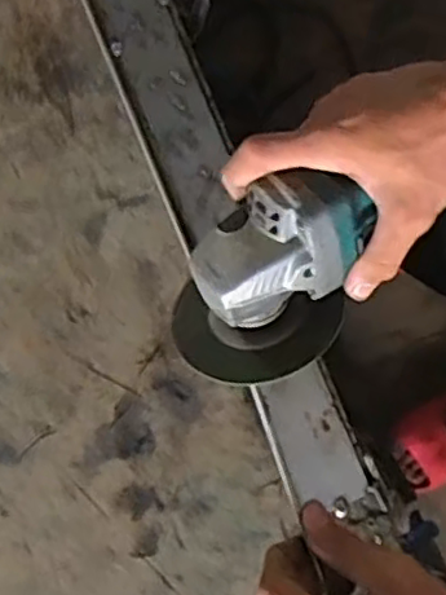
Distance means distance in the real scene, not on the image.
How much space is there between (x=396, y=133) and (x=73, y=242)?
287 millimetres

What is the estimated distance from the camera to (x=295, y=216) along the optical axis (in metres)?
0.41

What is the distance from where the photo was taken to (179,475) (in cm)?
57.1

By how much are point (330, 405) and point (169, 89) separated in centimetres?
27.0

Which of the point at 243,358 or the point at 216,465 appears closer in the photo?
the point at 243,358

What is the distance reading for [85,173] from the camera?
59.6 centimetres

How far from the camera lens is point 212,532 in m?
0.57

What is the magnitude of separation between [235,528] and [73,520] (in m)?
0.11

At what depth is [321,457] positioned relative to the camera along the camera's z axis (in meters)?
0.57

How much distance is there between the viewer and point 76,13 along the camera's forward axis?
2.001 ft

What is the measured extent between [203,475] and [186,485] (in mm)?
14

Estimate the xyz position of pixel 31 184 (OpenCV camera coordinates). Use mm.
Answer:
(-146, -89, 597)

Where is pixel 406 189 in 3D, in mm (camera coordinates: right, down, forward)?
(98, -58, 403)

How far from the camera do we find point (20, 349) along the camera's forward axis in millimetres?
584

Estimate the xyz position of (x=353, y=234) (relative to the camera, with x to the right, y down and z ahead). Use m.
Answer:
(0.072, -0.035, 0.420)

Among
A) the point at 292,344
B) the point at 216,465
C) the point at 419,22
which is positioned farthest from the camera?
the point at 419,22

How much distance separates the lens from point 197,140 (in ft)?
1.95

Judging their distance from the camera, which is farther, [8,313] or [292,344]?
[8,313]

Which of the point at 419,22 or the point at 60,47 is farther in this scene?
the point at 419,22

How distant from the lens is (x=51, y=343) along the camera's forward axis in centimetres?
58.4

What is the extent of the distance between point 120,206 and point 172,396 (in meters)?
0.15

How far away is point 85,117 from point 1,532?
12.02 inches

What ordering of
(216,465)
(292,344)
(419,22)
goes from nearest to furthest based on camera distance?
1. (292,344)
2. (216,465)
3. (419,22)
